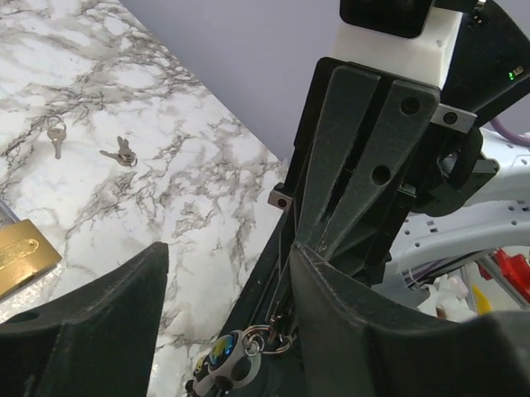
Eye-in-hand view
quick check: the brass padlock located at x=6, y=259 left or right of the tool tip Going by the photo, left.
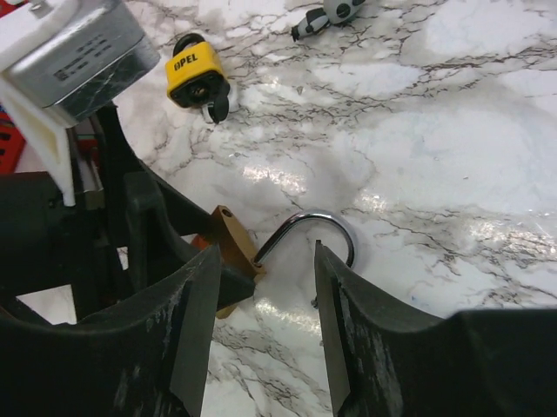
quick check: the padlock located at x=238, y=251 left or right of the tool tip Going by the photo, left.
